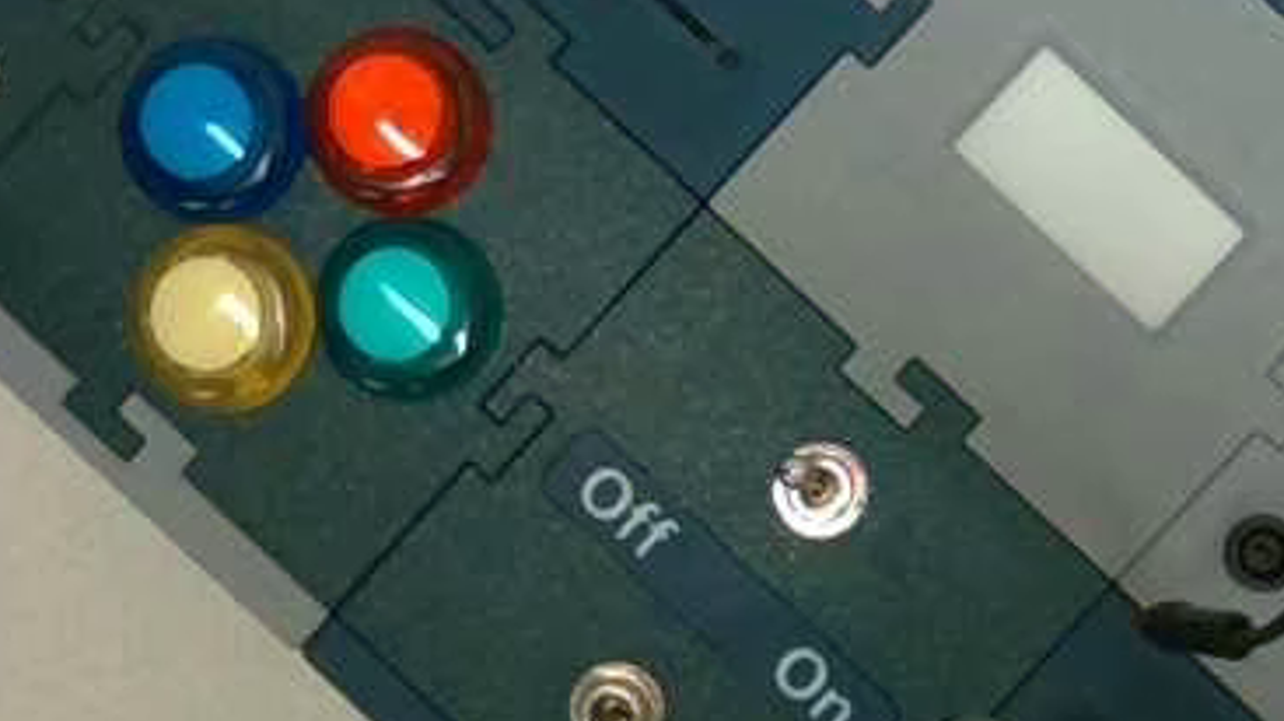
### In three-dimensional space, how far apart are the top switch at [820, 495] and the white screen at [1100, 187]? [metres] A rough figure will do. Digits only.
0.07

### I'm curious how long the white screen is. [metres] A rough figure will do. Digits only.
0.05

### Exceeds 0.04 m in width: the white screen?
No.

